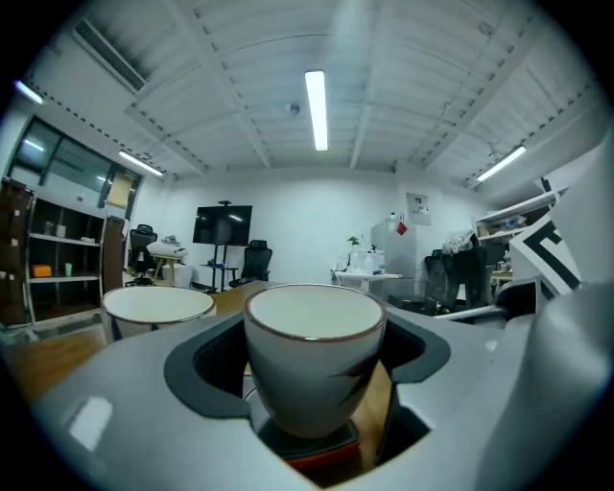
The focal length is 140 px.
[request] The point at x=301, y=253 to the point at x=206, y=146, how far, in centimetres? Number only.
[reply] 303
[request] Which has the larger distance to the camera, the point at x=380, y=244 or the point at x=301, y=253?
[reply] point at x=301, y=253
[request] Estimate how far from the lens the point at x=430, y=173 is. Give it in centimetres. Number only.
[reply] 250
[request] Camera-to-point at x=304, y=187 range, in centimetres? Number only.
[reply] 282
[request] how about the point at x=204, y=236, is it farther than 580 cm from the camera
[reply] No.
[request] How far apart, point to point, are the point at x=430, y=173 and the point at x=204, y=236, in centimetres? Number only.
[reply] 491
